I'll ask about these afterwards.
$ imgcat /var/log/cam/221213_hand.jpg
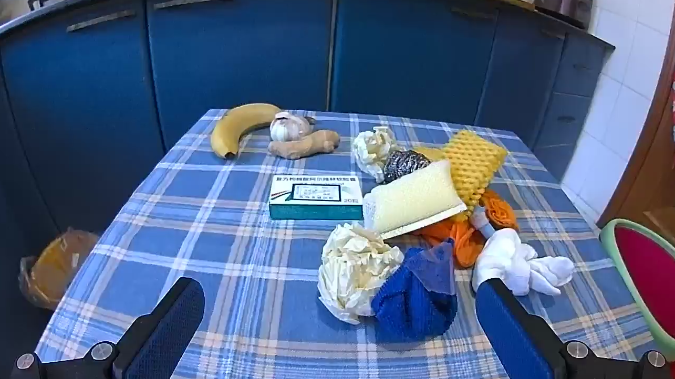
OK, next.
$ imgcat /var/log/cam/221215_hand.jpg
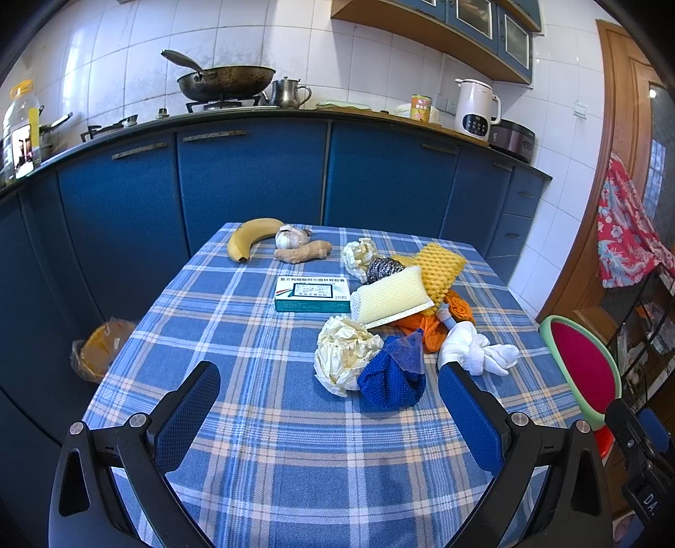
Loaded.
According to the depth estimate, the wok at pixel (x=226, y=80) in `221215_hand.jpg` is 0.52 m from the camera.
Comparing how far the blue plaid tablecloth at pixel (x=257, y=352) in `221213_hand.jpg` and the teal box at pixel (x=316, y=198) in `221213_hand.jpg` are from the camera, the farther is the teal box.
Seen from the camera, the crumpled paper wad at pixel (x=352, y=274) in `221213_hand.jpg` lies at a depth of 0.21 m.
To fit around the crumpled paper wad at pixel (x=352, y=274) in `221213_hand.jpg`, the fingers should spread 0.05 m.
